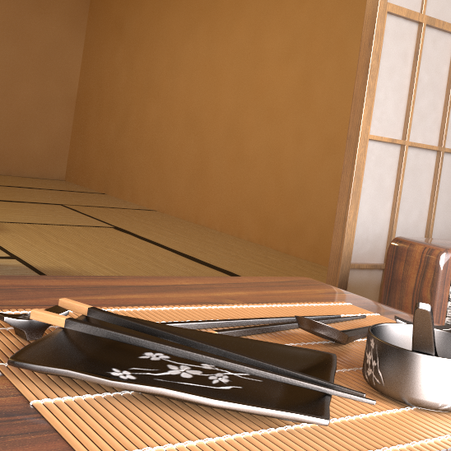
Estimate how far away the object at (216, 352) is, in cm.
47.0
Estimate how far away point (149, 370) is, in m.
0.445
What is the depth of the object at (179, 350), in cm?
44.6
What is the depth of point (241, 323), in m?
0.608
